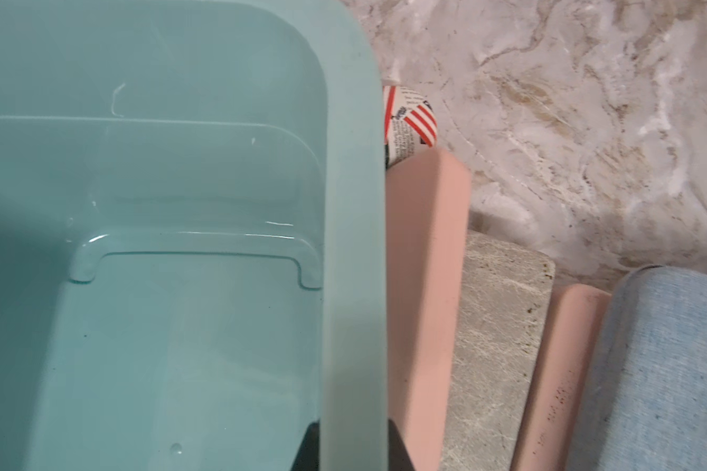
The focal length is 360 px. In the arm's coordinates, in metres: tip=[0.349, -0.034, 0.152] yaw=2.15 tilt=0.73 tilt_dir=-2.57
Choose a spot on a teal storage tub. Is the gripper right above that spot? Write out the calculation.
Teal storage tub: pixel (350, 156)
Spot straight below the gripper: (347, 439)
Gap right in the picture ≈ 0.000 m
Gap up in the picture ≈ 0.061 m
Picture right, in the arm's axes = (cos(yaw), sin(yaw)) = (cos(2.15), sin(2.15)) = (-0.547, 0.837)
Picture up, in the arm's axes = (-sin(yaw), cos(yaw)) = (-0.837, -0.547)
Move = gap right × picture right + gap up × picture up = 0.000 × (-0.547, 0.837) + 0.061 × (-0.837, -0.547) = (-0.051, -0.033) m
Goal = tip + move = (0.349, -0.034) + (-0.051, -0.033) = (0.298, -0.067) m
Distance to move = √((-0.051)² + (-0.033)²) = 0.061 m
Lined up (within 0.02 m)? 0.061 ≥ 0.02, so no
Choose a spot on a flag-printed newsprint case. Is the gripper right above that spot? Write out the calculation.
Flag-printed newsprint case: pixel (412, 123)
Spot straight below the gripper: (347, 439)
Gap right in the picture ≈ 0.043 m
Gap up in the picture ≈ 0.150 m
Picture right, in the arm's axes = (cos(yaw), sin(yaw)) = (cos(2.15), sin(2.15)) = (-0.547, 0.837)
Picture up, in the arm's axes = (-sin(yaw), cos(yaw)) = (-0.837, -0.547)
Move = gap right × picture right + gap up × picture up = 0.043 × (-0.547, 0.837) + 0.150 × (-0.837, -0.547) = (-0.149, -0.046) m
Goal = tip + move = (0.349, -0.034) + (-0.149, -0.046) = (0.200, -0.080) m
Distance to move = √((-0.149)² + (-0.046)²) = 0.156 m
Lined up (within 0.02 m)? 0.156 ≥ 0.02, so no
